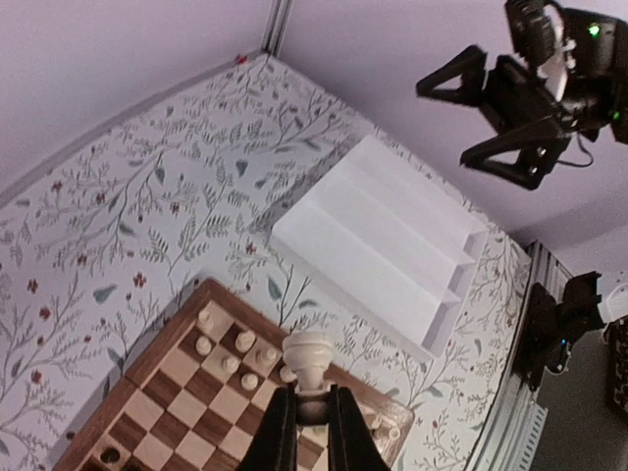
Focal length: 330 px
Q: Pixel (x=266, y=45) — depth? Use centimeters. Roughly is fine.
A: 68
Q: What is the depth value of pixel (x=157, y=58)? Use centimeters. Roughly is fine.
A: 46
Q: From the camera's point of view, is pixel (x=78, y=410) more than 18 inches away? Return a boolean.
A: false
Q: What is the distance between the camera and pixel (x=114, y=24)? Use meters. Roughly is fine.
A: 0.35
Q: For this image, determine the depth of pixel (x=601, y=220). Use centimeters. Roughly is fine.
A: 49
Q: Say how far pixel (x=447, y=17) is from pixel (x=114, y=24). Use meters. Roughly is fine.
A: 0.52
